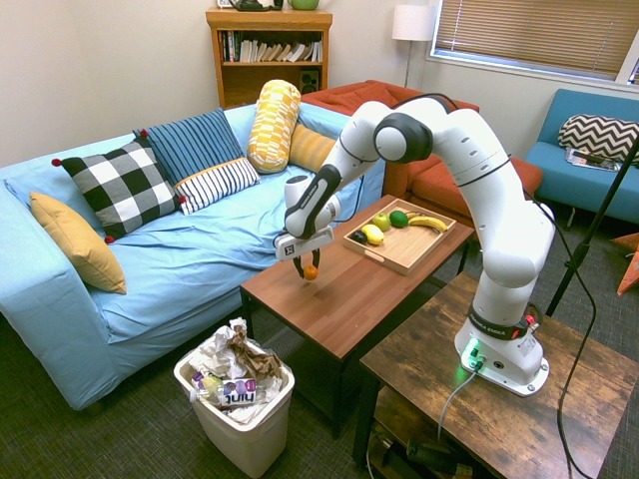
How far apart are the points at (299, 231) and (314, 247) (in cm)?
22.5
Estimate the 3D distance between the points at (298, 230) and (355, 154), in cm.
26.4
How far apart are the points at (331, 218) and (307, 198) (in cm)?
13.2
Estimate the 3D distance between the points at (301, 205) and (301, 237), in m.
0.092
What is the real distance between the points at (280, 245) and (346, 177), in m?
0.358
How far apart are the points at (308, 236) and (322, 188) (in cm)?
15.3
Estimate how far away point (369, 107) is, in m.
0.885
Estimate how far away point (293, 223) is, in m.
1.064
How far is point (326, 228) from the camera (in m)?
1.261
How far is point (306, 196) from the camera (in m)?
1.018
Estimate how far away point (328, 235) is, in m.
1.287
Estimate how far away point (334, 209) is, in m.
1.121
